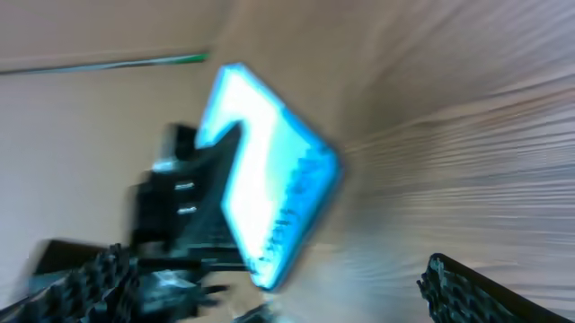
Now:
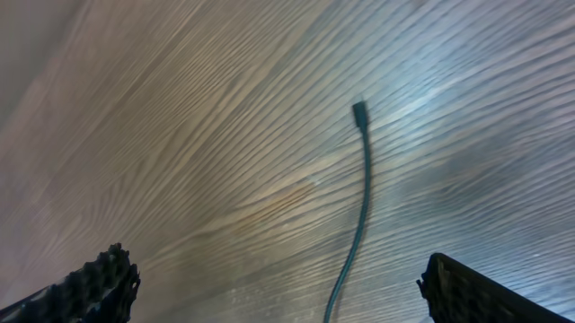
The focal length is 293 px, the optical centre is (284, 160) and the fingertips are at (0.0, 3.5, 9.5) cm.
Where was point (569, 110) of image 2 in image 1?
out of view
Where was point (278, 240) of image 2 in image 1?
[544, 142]
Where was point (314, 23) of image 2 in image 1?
out of view
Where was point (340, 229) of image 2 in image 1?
out of view
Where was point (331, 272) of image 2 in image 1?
out of view
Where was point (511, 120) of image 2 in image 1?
out of view
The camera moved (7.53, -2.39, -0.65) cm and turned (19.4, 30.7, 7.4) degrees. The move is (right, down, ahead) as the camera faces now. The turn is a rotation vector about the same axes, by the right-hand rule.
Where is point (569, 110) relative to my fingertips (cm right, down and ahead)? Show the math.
Same point in image 1: out of view, so can't triangulate
Depth by eye ≈ 19.2 cm
Right of the camera ≈ 18.9 cm
Down from the camera ≈ -3.3 cm
From the fingertips = (right, down, depth) - fingertips = (18.9, -3.3, 19.2) - (0.0, 3.5, 9.5) = (18.9, -6.8, 9.7) cm
Between the fingers? no
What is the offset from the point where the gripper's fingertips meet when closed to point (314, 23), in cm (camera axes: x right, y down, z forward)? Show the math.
Same point in image 1: out of view, so can't triangulate
Depth by eye ≈ 26.7 cm
Right of the camera = (x - centre x) × depth / focal length = (314 - 284) × 26.7 / 293 = 2.7 cm
Down from the camera = (y - centre y) × depth / focal length = (23 - 160) × 26.7 / 293 = -12.5 cm
From the fingertips = (right, down, depth) - fingertips = (2.7, -12.5, 26.7) - (0.0, 3.5, 9.5) = (2.7, -16.0, 17.2) cm
Between the fingers? no
